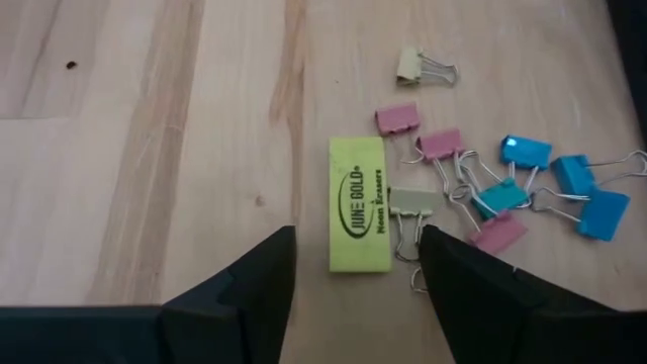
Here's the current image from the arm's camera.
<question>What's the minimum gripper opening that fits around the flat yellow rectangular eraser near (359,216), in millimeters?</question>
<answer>21</answer>
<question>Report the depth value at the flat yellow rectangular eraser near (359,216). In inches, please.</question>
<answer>4.5</answer>
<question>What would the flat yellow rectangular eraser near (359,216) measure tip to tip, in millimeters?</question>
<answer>49</answer>
